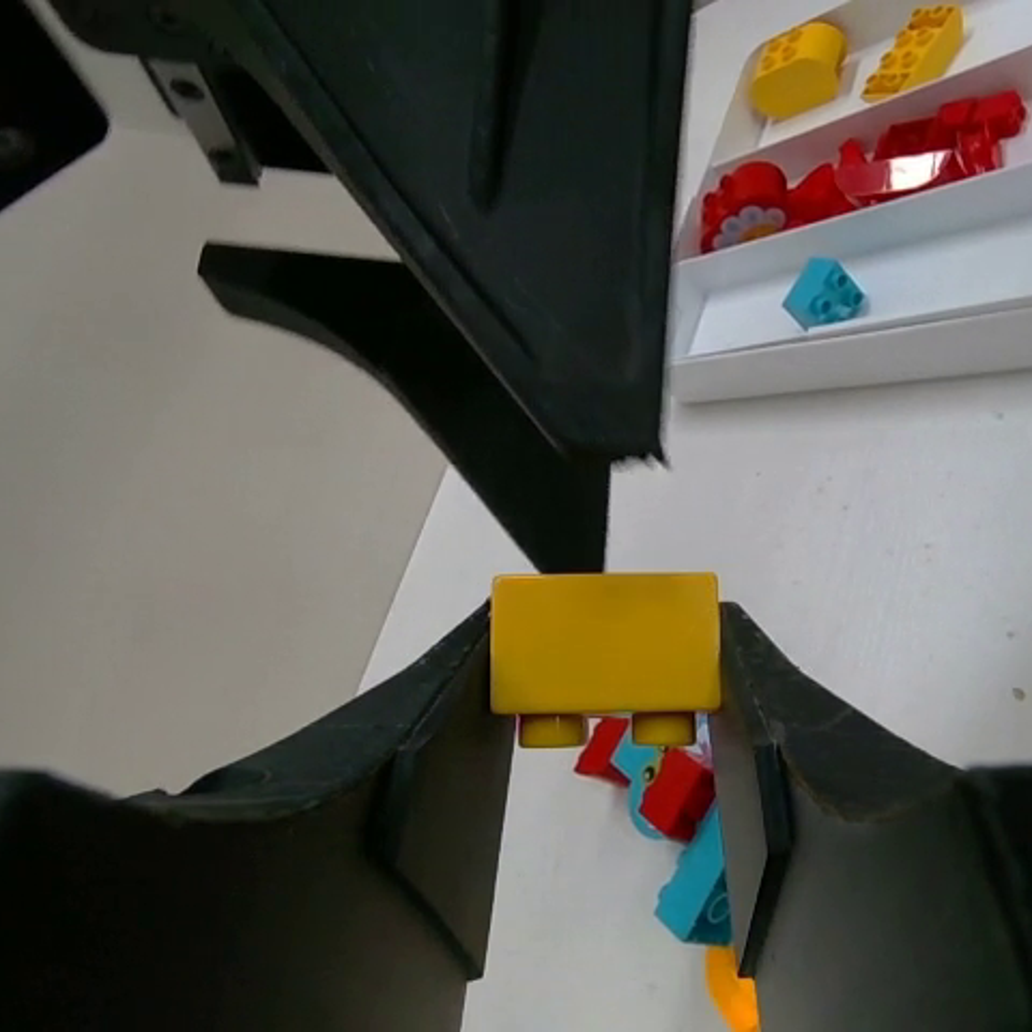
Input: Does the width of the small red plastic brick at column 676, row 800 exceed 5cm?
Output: no
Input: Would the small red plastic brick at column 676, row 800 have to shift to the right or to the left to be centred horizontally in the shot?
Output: left
